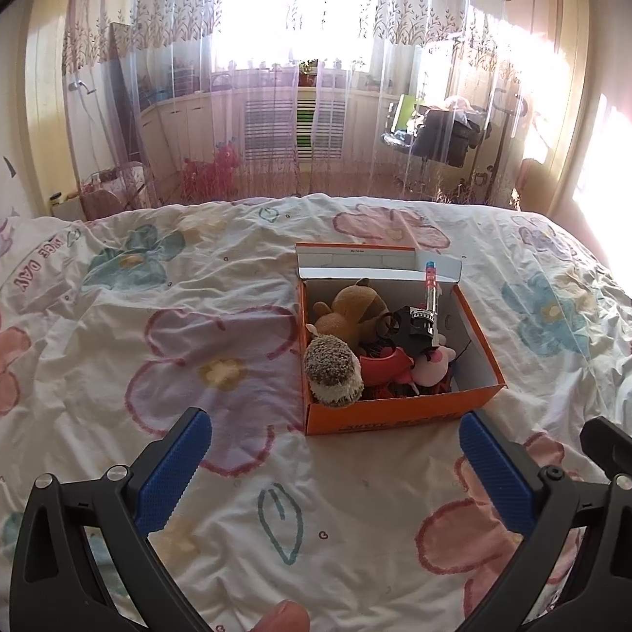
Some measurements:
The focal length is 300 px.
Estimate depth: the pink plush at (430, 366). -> That's 0.318 meters.
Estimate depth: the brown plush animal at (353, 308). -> That's 0.339 meters.
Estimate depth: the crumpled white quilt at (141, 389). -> That's 0.317 meters.
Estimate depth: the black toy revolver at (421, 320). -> That's 0.330 meters.
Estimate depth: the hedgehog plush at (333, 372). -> That's 0.245 meters.
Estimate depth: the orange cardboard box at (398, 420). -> That's 0.314 meters.
